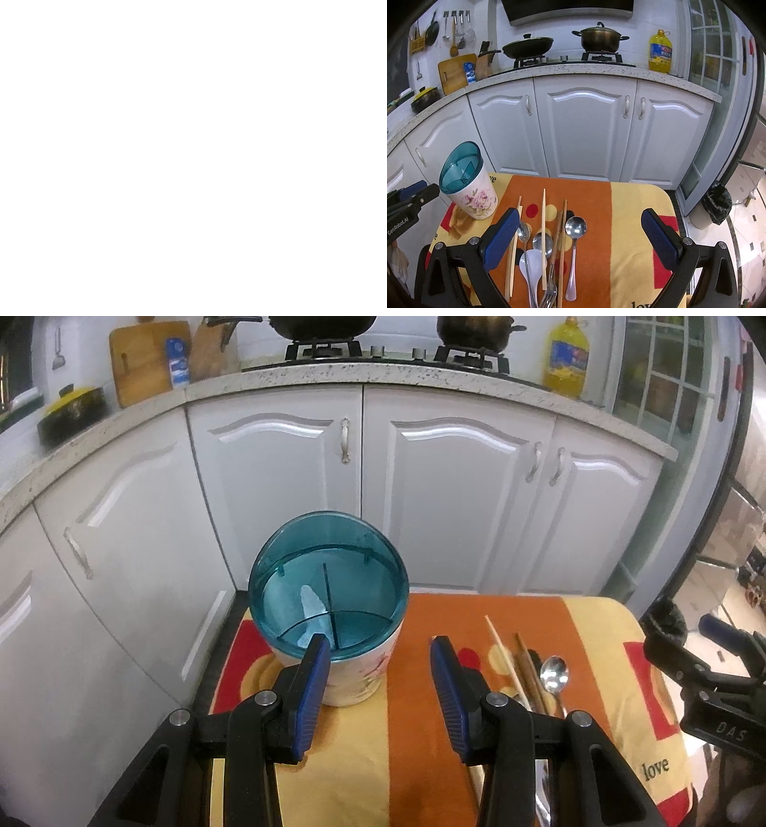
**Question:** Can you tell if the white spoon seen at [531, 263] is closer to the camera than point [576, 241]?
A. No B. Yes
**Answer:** B

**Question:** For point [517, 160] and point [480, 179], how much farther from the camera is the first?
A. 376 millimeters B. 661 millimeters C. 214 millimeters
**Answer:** B

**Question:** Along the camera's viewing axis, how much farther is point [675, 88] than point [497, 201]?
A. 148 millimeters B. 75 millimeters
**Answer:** A

